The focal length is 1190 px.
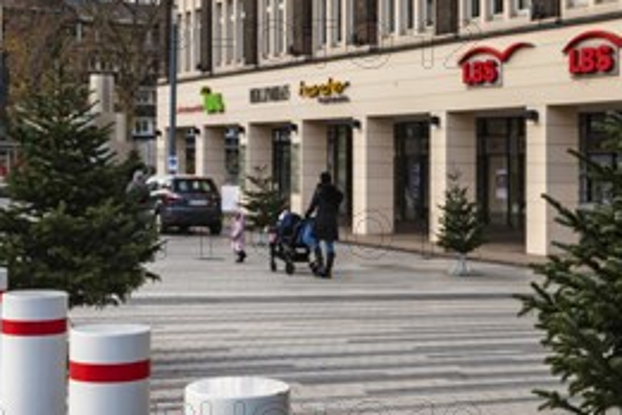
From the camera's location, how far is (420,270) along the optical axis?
23.3 m

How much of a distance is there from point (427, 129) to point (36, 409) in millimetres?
27966

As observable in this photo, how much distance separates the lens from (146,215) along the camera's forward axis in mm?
11579

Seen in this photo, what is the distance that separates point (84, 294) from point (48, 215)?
0.84 meters

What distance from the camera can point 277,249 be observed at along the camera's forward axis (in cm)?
2257

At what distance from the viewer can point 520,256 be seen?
1025 inches

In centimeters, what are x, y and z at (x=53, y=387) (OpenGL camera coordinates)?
(-146, -102, -697)

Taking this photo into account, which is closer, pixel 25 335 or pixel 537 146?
pixel 25 335

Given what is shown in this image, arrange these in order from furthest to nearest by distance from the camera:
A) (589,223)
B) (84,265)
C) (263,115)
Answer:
(263,115) → (84,265) → (589,223)

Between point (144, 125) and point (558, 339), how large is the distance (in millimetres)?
69416

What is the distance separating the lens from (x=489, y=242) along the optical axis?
30192 millimetres

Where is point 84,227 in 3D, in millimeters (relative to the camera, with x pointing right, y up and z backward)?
(-2075, -176, -11118)

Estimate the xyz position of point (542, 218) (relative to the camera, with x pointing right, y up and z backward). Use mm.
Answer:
(5115, -241, -26065)

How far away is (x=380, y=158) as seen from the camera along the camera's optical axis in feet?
113

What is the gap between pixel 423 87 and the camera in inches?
1212

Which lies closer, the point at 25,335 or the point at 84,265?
the point at 25,335

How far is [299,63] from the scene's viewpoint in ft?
125

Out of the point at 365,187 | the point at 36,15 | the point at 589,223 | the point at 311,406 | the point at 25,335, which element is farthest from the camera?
the point at 36,15

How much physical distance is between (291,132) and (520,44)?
14448 millimetres

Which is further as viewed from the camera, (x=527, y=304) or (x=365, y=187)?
(x=365, y=187)

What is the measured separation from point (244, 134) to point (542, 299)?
38638mm

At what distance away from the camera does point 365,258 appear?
26503 millimetres

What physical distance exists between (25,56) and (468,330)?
53169 millimetres
